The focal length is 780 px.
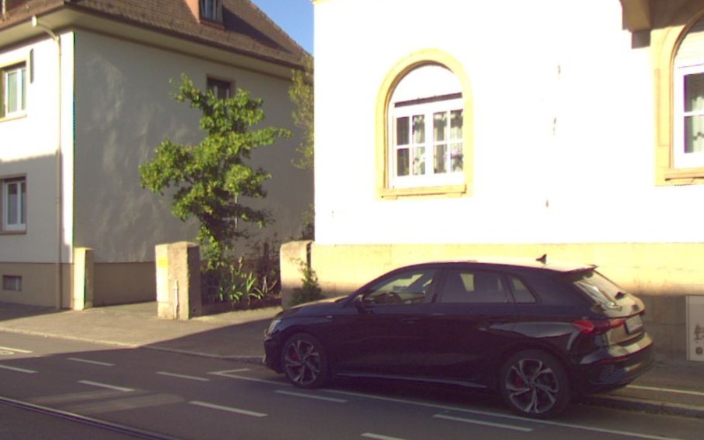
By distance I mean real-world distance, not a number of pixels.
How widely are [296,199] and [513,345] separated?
704 inches

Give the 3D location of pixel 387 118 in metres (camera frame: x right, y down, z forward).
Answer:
(0.56, -1.62, 12.92)

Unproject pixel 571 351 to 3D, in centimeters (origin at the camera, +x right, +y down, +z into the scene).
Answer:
(194, 115, 718)

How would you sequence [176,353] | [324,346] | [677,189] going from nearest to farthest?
1. [324,346]
2. [677,189]
3. [176,353]

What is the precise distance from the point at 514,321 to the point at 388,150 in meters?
5.93

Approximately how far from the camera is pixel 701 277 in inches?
383

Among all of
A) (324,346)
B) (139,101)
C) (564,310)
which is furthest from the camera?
(139,101)

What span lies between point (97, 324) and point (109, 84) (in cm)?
620

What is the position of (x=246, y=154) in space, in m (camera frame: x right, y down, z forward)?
(-2.20, -1.33, 15.99)

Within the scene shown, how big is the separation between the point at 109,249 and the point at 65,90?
3.89 meters

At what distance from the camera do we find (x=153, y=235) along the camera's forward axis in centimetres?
1991

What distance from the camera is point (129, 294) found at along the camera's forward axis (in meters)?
19.2

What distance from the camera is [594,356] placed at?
7.13m

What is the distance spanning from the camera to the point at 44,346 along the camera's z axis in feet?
43.8

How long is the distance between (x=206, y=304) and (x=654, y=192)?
9243 millimetres

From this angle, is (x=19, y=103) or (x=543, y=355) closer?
(x=543, y=355)

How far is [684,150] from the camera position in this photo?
10.1 meters

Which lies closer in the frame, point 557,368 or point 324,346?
point 557,368

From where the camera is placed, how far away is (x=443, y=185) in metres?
12.4

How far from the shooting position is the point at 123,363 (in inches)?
435

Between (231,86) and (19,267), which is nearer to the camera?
(19,267)

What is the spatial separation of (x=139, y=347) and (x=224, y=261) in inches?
170

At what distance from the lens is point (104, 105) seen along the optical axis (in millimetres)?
18757
